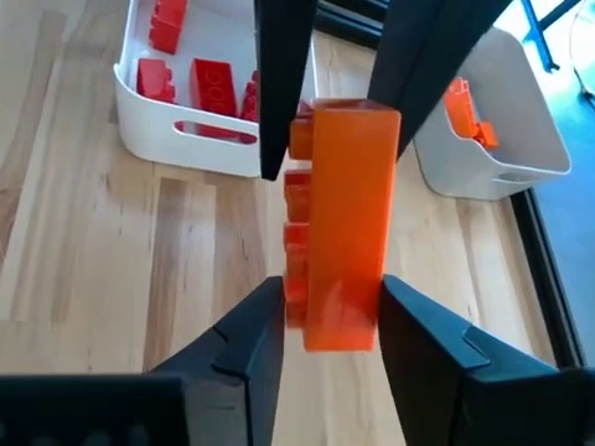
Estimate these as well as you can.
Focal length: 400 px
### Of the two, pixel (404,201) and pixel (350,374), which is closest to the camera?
pixel (350,374)

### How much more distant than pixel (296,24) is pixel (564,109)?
roughly 248.5 cm

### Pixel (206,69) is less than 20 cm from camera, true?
no

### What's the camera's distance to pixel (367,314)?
roughly 10.3 cm

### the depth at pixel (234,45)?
roughly 39.0 cm

